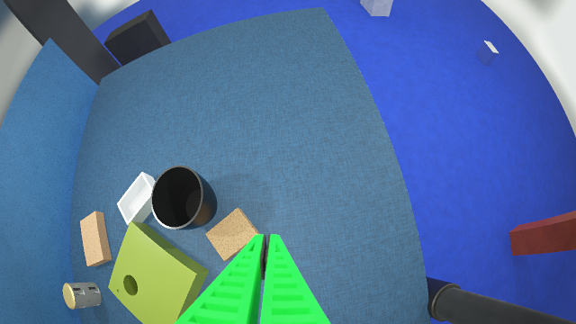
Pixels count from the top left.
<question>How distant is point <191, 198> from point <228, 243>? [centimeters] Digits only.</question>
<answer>14</answer>
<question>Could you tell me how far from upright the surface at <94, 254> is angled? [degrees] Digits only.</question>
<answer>90</answer>
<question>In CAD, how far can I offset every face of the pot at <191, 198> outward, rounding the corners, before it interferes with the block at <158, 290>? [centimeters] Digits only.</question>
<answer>6</answer>
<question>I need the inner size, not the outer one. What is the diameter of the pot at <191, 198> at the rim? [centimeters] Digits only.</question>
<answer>11</answer>
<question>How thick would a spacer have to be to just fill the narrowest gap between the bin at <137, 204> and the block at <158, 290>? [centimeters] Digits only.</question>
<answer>1</answer>
